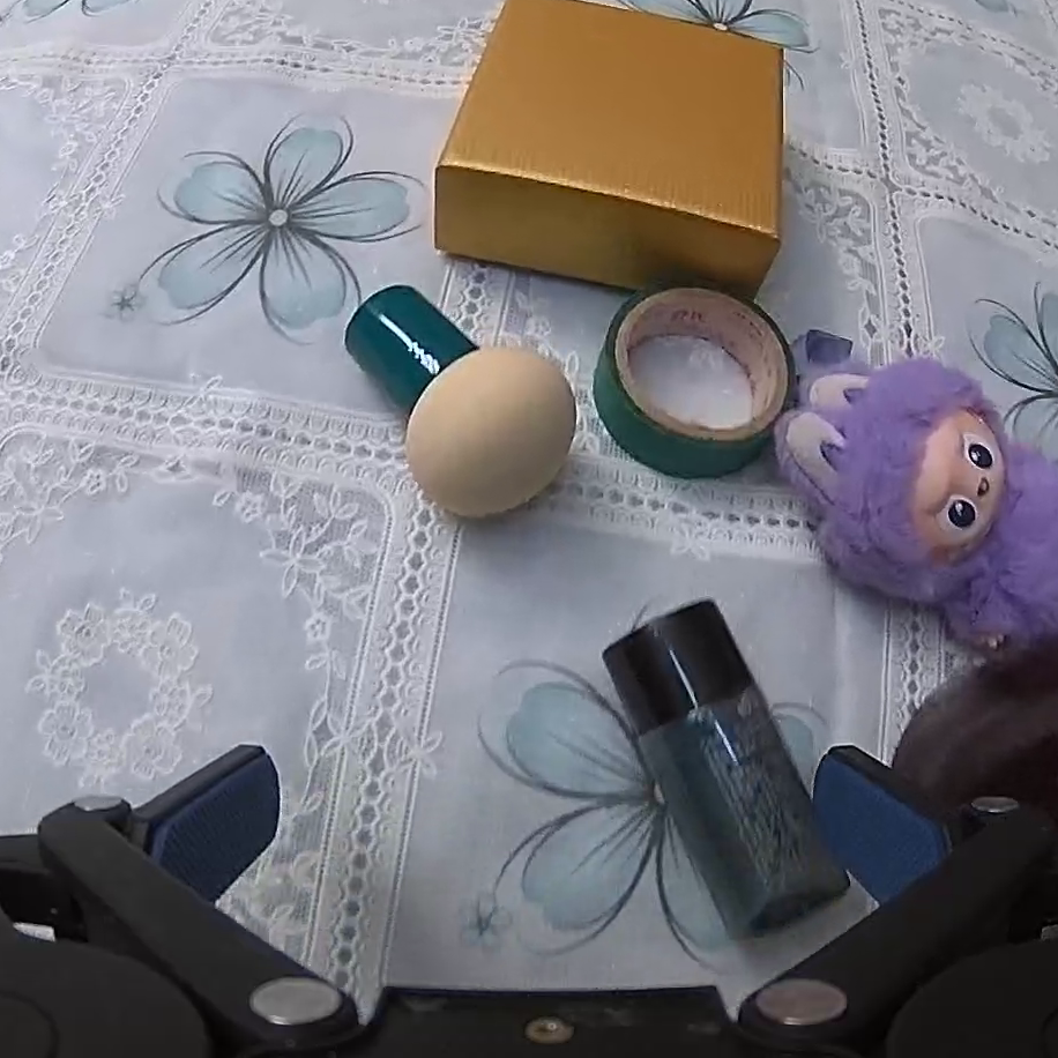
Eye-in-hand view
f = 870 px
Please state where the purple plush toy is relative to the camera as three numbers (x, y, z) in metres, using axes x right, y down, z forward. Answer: (0.091, -0.007, 0.178)
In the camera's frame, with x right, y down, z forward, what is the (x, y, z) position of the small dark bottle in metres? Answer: (0.036, 0.048, 0.162)
